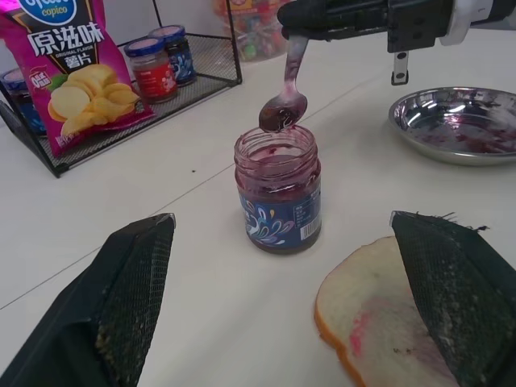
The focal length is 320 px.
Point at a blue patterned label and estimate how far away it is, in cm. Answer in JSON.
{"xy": [282, 225], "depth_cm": 21.7}
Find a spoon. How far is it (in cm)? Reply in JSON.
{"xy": [285, 109], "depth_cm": 21.0}
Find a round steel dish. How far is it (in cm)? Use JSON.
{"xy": [457, 125], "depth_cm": 33.3}
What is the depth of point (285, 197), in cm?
20.2
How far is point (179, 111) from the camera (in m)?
0.470
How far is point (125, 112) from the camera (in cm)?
42.3
